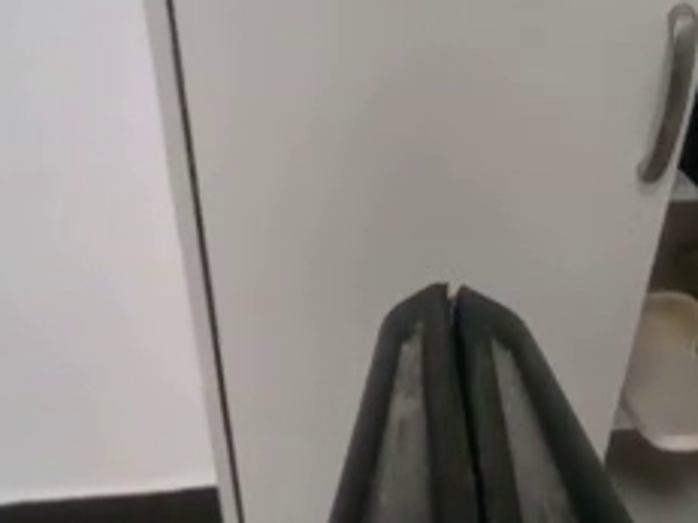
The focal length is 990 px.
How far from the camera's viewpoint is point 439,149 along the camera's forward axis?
464 millimetres

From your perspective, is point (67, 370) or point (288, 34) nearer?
point (288, 34)

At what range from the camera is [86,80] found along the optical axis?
2.377 feet

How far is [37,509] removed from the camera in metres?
0.97

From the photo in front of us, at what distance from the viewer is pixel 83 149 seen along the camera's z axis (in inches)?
29.78

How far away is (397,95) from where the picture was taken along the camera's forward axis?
1.453ft

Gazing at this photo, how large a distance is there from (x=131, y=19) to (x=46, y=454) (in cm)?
44.7

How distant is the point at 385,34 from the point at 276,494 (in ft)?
0.97

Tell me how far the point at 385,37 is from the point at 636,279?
201 millimetres

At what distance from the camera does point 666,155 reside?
1.555 ft

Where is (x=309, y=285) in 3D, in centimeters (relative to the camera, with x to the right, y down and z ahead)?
(-2.0, 1.3, 49.9)

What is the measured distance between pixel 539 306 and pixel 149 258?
1.285 ft

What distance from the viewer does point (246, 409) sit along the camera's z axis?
1.784ft

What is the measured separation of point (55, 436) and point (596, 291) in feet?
1.93

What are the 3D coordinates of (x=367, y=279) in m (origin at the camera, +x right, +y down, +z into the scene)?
(0.008, 0.010, 0.503)

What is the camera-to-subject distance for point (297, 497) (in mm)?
599

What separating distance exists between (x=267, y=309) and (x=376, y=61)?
14.0 cm

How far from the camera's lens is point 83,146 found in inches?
29.71

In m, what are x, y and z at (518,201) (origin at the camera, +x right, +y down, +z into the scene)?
(0.082, -0.029, 0.489)

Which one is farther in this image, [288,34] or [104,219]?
[104,219]
